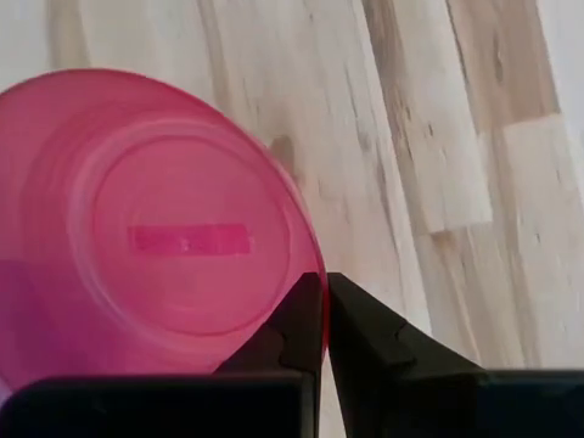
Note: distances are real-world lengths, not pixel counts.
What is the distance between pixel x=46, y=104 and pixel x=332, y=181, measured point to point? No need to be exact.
6 inches.

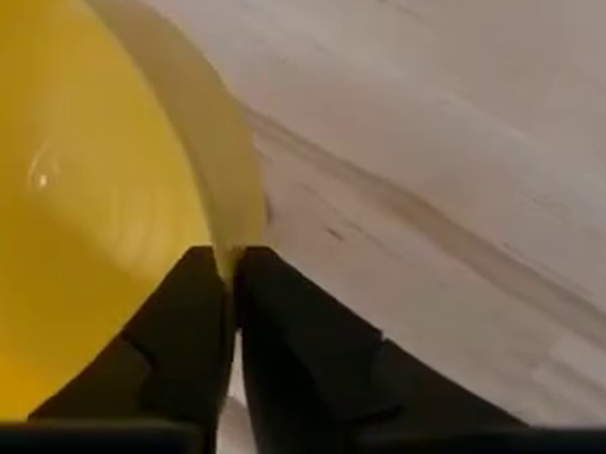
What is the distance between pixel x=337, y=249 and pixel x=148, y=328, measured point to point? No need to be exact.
7 inches.

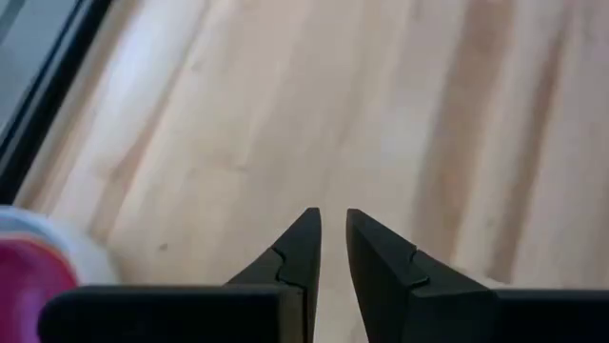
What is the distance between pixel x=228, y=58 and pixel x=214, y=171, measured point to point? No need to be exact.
4 inches.

